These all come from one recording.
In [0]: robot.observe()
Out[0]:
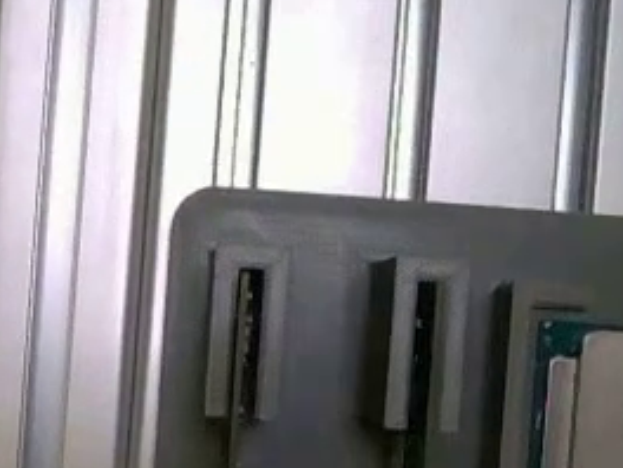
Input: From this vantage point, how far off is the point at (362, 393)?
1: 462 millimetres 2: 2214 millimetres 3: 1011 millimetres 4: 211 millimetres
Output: 4: 211 millimetres
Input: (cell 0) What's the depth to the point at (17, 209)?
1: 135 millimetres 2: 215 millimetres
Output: 2: 215 millimetres
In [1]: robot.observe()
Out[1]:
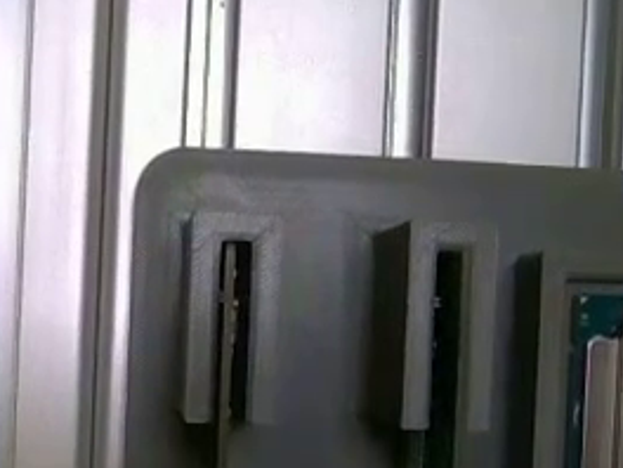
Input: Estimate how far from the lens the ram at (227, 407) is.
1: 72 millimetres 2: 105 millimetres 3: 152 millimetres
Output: 3: 152 millimetres
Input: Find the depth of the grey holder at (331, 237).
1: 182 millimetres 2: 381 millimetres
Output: 1: 182 millimetres
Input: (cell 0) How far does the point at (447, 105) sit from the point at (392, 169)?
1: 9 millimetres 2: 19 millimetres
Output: 2: 19 millimetres
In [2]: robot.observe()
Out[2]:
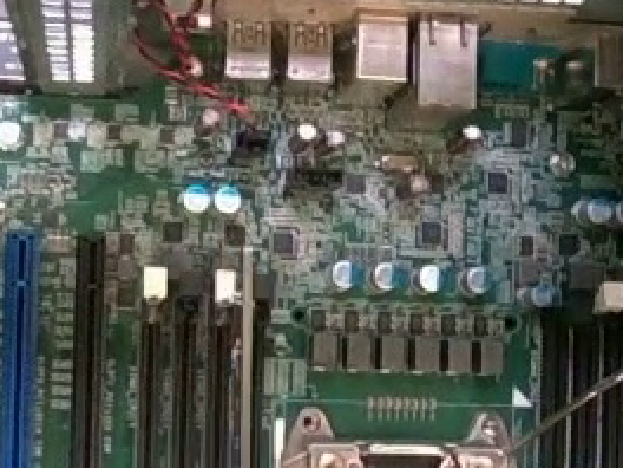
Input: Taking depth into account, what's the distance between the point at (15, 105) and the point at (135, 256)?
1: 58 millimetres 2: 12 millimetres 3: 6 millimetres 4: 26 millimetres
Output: 1: 58 millimetres
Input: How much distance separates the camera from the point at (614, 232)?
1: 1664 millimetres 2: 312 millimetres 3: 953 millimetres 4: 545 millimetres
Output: 2: 312 millimetres
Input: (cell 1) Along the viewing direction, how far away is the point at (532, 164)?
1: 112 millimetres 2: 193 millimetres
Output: 2: 193 millimetres
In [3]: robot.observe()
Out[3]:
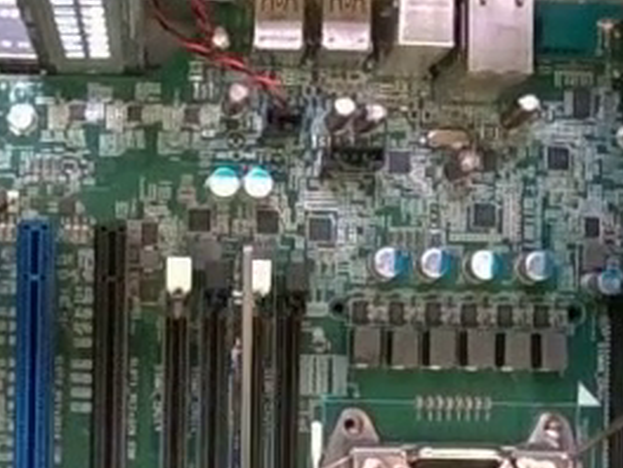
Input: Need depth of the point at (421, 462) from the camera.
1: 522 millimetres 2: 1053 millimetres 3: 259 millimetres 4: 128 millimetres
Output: 3: 259 millimetres
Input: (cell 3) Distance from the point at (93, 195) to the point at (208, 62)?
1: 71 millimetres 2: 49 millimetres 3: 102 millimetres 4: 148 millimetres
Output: 2: 49 millimetres
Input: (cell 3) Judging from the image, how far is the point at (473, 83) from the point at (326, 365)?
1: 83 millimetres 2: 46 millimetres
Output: 1: 83 millimetres
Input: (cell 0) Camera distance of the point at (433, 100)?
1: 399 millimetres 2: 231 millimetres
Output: 2: 231 millimetres
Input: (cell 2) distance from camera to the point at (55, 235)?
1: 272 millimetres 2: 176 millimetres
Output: 1: 272 millimetres
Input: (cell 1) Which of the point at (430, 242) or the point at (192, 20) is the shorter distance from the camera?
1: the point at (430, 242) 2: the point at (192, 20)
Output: 1: the point at (430, 242)
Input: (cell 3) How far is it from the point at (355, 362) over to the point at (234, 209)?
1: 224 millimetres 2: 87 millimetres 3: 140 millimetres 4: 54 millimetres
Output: 4: 54 millimetres
